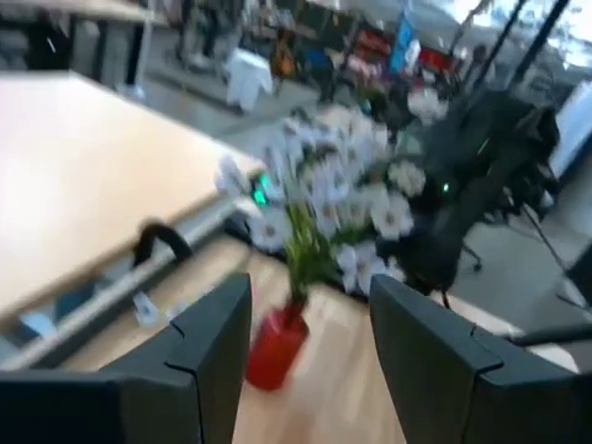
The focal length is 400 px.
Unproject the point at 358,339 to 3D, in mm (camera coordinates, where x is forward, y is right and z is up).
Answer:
(636, 98, -187)

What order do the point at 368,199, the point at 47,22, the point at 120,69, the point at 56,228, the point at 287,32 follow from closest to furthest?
the point at 368,199 → the point at 56,228 → the point at 47,22 → the point at 120,69 → the point at 287,32

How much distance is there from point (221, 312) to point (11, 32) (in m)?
3.702

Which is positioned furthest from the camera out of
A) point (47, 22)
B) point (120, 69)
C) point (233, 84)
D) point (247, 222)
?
point (233, 84)

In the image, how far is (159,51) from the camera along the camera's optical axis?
5227mm

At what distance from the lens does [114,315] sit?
49.0cm

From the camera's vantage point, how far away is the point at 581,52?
4.256 meters

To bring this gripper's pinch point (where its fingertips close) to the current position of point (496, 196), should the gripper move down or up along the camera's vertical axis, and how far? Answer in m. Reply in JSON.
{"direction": "up", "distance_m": 0.061}

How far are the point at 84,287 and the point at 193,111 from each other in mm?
3834

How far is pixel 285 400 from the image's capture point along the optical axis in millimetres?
486

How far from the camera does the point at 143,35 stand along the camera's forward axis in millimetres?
3641

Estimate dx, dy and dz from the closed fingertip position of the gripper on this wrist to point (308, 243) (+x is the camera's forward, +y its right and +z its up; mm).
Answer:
(267, 6, 0)

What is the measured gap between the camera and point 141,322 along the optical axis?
0.504 metres

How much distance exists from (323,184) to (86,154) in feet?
2.289

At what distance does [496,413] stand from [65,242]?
25.73 inches

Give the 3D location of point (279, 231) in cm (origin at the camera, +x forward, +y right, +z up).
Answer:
(31.8, -1.4, -0.7)

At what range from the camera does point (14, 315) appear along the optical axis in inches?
18.18

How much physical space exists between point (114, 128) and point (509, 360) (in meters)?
1.108

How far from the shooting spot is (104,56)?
3325mm

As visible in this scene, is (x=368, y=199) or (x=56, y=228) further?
(x=56, y=228)

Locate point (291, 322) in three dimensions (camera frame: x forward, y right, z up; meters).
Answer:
(0.459, -0.006, -0.115)

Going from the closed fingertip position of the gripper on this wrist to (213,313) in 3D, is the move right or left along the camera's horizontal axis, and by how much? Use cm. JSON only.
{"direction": "left", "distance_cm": 2.1}

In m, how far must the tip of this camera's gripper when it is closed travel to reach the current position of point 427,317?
0.036

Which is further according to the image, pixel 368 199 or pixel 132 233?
pixel 132 233

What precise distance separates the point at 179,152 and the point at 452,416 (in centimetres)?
104.3

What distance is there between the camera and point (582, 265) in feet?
11.758

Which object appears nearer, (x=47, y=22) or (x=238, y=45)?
(x=47, y=22)
